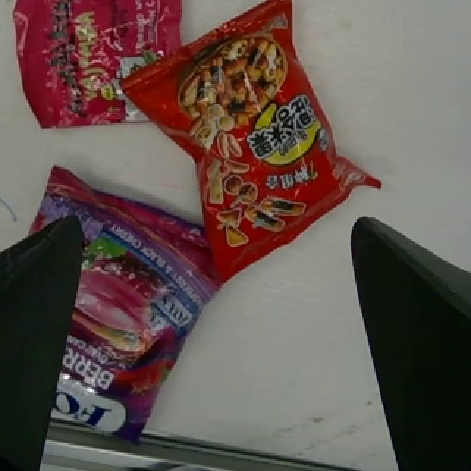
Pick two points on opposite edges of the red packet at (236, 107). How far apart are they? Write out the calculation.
Physical size ~ 13.4 cm
Opposite edges: (201, 36), (299, 233)
Size in pixels = sqrt((299 - 201)**2 + (233 - 36)**2) = 220 px
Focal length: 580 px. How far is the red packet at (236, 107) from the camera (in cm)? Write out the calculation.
Depth = focal length * physical size / size in pixels = 580 * 13.4 / 220 = 35.3 cm
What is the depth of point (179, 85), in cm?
34.8
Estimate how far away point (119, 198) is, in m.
0.362
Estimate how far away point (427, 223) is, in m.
0.387
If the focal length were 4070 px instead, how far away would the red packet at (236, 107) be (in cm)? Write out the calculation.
Depth = focal length * physical size / size in pixels = 4070 * 13.4 / 220 = 247.9 cm
